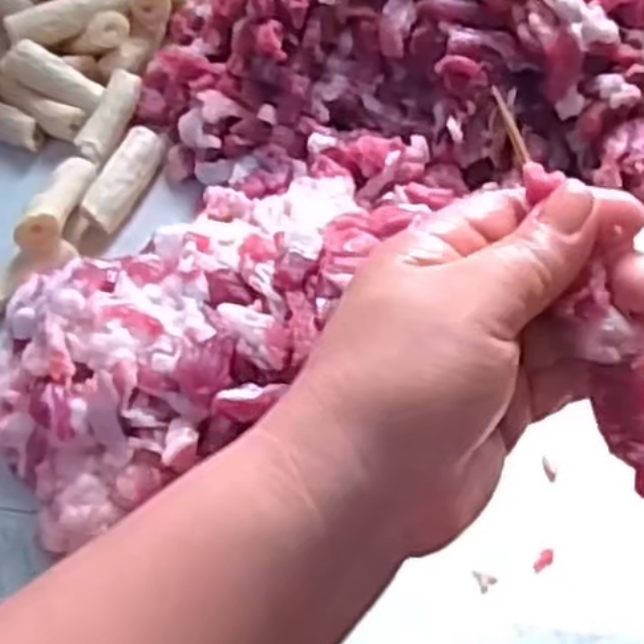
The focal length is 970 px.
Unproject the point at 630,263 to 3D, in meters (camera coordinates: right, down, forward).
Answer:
(0.093, -0.018, 0.289)

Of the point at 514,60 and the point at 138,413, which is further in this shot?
the point at 514,60

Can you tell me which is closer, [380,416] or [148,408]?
[380,416]

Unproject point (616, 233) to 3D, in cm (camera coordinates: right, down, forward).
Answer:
(8.8, -2.7, 28.7)

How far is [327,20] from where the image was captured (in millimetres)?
476

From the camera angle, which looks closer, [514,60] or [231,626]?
[231,626]

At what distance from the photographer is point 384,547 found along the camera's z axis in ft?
0.864

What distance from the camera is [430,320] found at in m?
0.257

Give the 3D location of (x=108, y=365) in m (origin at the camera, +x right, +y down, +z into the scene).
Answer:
(-0.084, 0.017, 0.382)

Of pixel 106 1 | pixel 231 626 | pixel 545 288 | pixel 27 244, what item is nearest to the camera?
pixel 231 626

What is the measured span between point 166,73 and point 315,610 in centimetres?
33.0

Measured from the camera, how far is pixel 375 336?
0.258m

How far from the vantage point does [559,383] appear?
0.308m

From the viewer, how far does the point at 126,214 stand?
487 millimetres

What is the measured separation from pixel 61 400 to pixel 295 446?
16.2cm

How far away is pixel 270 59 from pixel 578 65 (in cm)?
14.9

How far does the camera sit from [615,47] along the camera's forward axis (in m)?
0.452

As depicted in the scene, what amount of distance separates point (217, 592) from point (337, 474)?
0.040m

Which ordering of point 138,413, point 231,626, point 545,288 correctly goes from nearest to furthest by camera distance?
point 231,626 < point 545,288 < point 138,413

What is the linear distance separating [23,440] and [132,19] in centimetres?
26.6

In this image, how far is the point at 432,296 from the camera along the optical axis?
0.261 meters

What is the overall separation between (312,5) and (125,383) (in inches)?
8.42

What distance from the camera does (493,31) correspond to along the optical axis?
1.534 ft
